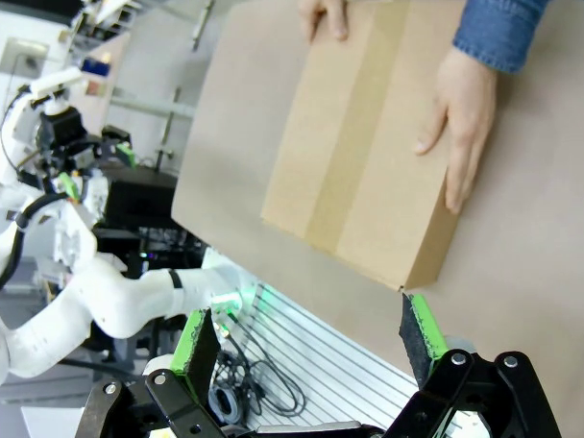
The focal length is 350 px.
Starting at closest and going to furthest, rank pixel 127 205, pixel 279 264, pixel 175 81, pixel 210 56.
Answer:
pixel 279 264
pixel 127 205
pixel 210 56
pixel 175 81

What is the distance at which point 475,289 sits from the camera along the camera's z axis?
1.324ft

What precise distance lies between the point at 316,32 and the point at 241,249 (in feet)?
1.421

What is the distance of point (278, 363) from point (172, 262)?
149.2 cm

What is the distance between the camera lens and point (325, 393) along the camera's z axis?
0.709m

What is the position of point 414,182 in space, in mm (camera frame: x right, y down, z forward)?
(132, -40, 363)

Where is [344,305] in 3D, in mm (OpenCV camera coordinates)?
(82, 136, 535)

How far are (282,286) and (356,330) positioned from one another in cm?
16.7

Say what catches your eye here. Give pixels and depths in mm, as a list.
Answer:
- box (360, 156): 414 mm

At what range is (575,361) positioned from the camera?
0.980 feet

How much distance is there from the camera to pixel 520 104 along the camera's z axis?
0.370 metres

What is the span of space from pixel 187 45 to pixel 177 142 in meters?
0.825

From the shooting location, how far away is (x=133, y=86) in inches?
126.85

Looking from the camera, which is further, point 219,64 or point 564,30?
point 219,64

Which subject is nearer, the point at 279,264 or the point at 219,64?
the point at 279,264

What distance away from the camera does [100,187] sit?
5.384 feet

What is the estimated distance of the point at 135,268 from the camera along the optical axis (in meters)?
1.971

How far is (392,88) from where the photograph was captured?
388mm
